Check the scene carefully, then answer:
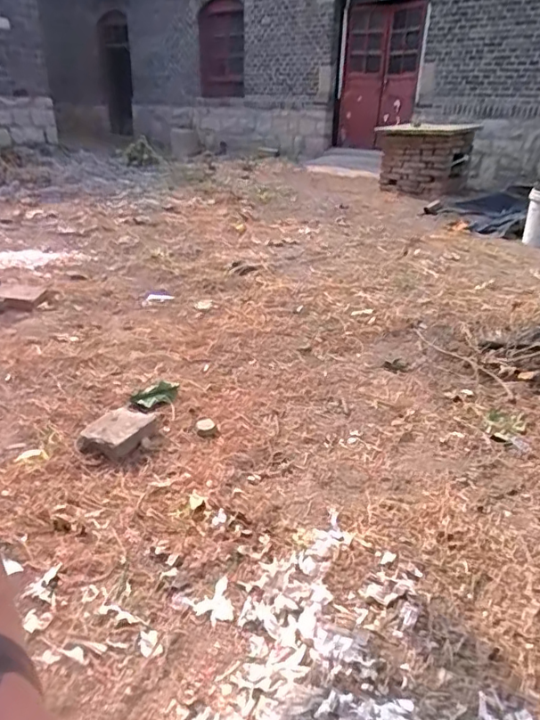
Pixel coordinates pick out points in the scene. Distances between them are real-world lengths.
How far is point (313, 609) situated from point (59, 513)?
56.3 cm

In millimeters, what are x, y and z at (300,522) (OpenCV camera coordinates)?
(66, 349, 1127)

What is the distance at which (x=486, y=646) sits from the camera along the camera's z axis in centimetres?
86.9

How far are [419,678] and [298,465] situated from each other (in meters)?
0.57

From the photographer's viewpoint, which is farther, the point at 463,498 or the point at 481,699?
the point at 463,498

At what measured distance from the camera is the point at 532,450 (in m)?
1.37

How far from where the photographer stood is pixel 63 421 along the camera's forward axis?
142.7 cm

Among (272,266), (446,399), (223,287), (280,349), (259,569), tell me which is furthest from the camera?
(272,266)

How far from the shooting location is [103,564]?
1015 mm

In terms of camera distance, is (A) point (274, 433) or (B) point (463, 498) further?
(A) point (274, 433)

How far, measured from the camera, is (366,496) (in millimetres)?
1195

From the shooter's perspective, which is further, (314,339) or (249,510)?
(314,339)

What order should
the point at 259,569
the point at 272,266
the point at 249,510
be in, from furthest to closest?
1. the point at 272,266
2. the point at 249,510
3. the point at 259,569

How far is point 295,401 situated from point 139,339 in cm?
66.2

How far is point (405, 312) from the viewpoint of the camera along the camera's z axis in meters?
2.25

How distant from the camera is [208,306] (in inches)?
90.32

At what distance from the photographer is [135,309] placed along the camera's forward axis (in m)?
2.23

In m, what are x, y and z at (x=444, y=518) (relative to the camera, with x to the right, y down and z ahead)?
(0.375, 0.340, 1.131)

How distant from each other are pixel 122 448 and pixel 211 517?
33.4 cm

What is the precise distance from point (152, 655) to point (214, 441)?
23.10 inches

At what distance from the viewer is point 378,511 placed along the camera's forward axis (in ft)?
3.79

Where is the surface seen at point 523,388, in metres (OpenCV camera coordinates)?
(0.783, 0.087, 1.624)

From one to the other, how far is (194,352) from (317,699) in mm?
1281
